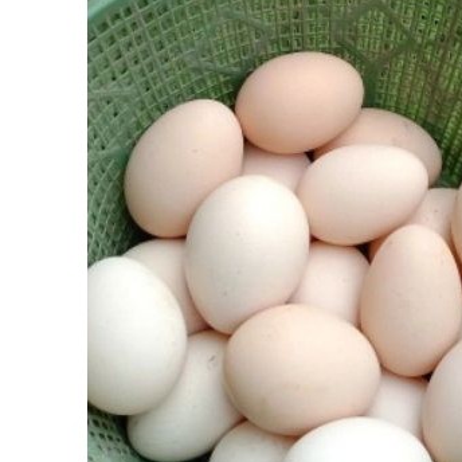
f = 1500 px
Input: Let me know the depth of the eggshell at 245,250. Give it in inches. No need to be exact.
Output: 20 inches.
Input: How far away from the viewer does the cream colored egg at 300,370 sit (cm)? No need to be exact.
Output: 48 centimetres.
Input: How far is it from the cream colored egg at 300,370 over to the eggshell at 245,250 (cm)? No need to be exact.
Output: 4 centimetres.
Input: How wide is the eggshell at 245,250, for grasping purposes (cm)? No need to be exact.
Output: 4 centimetres.
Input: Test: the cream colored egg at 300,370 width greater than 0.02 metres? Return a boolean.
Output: True
